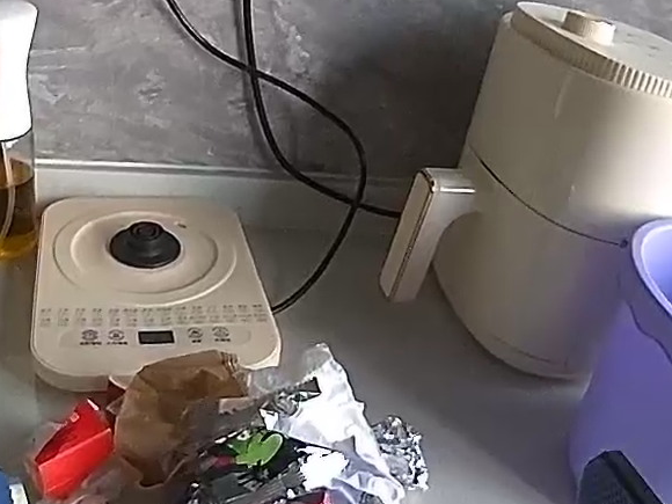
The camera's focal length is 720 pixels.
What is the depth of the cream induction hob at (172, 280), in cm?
54.0
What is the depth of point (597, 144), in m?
0.428
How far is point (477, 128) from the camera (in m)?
0.544
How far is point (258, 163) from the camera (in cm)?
63.8
